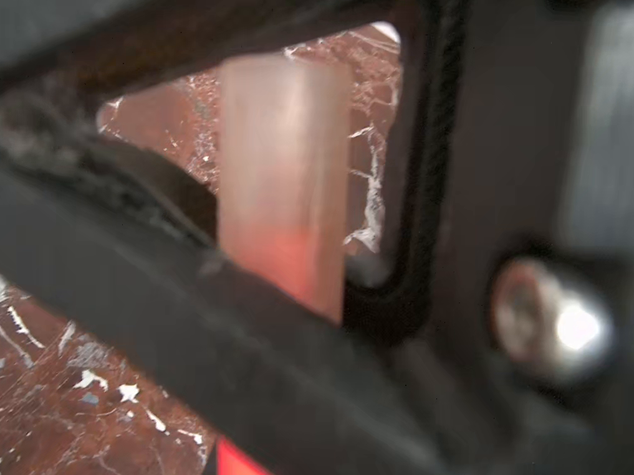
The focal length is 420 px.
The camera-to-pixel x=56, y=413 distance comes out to twenty-two centimetres.
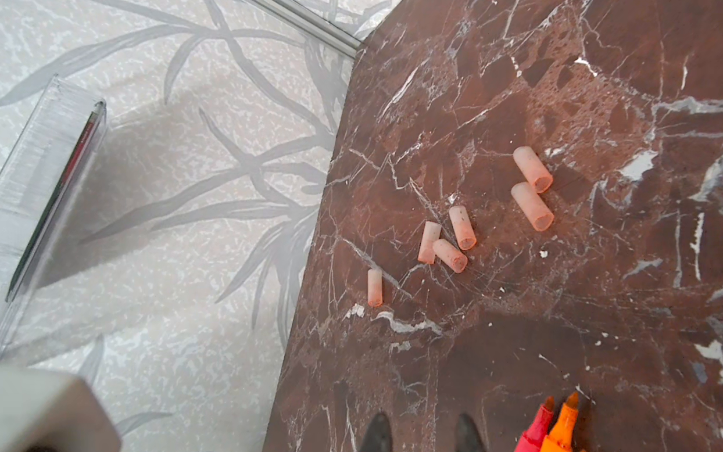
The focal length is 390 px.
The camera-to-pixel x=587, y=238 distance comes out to twenty-three centimetres.
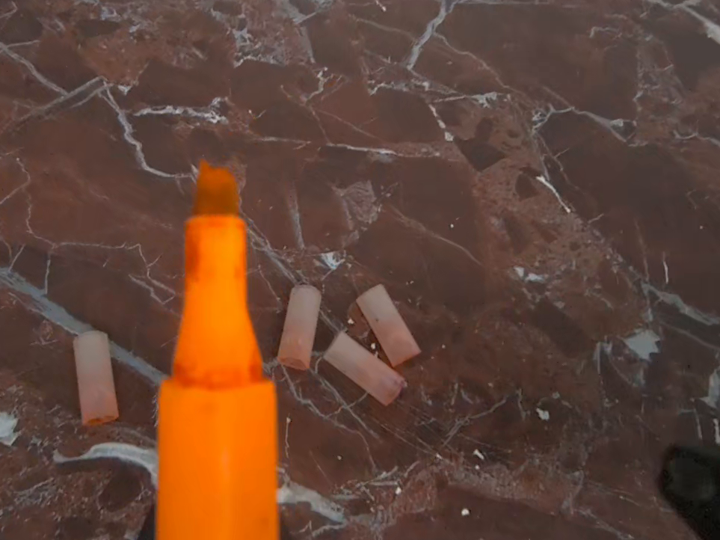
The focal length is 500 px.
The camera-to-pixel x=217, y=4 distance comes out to thirty-three centimetres.
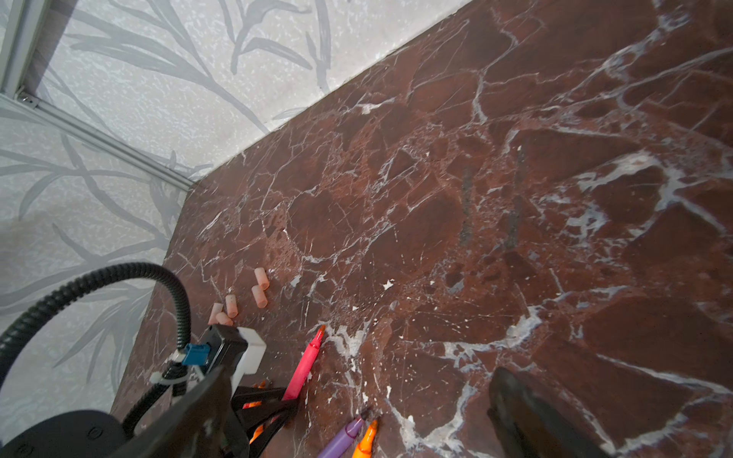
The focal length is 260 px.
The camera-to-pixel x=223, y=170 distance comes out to seventy-two centimetres.
